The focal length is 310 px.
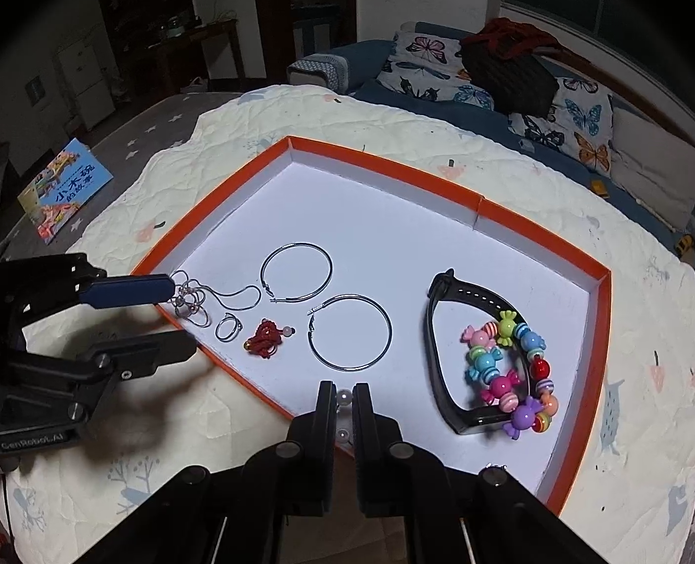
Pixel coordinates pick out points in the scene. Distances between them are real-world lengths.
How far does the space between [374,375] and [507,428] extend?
7.7cm

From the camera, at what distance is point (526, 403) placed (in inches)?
4.26

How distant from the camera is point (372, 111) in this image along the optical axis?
348 millimetres

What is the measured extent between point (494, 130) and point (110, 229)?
1.295m

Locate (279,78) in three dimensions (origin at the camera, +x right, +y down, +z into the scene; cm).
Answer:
(-57.0, -179.1, 217.6)

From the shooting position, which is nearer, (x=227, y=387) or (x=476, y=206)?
(x=227, y=387)

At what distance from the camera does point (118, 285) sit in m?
0.137

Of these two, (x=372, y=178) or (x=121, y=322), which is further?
(x=372, y=178)

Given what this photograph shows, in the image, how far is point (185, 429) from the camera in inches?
5.54

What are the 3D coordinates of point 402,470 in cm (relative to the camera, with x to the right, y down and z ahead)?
(1.5, 5.0, 6.9)

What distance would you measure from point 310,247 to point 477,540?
19.9 cm

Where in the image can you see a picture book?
(63,186)

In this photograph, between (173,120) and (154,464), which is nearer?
(154,464)

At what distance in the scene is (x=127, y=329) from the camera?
0.593ft

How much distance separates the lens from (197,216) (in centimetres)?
22.2

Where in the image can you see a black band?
(432, 356)

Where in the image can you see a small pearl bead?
(344, 396)

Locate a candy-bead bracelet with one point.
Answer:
(508,369)

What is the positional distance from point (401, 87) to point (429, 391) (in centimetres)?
146.4

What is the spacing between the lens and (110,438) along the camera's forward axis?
132mm

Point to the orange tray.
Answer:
(605, 314)

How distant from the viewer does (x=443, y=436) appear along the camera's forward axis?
13.7 centimetres
